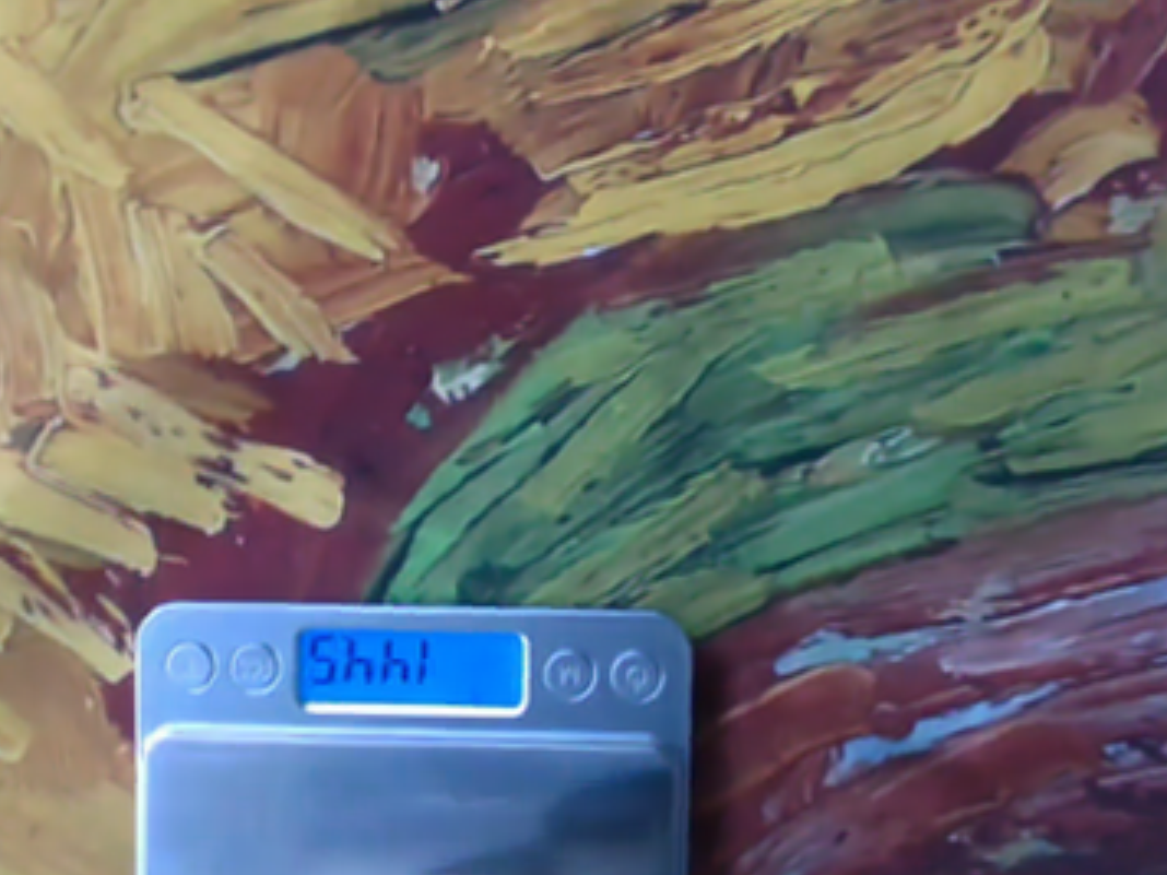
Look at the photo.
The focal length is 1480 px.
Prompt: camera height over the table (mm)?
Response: 283

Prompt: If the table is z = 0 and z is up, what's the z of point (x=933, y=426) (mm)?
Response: 0

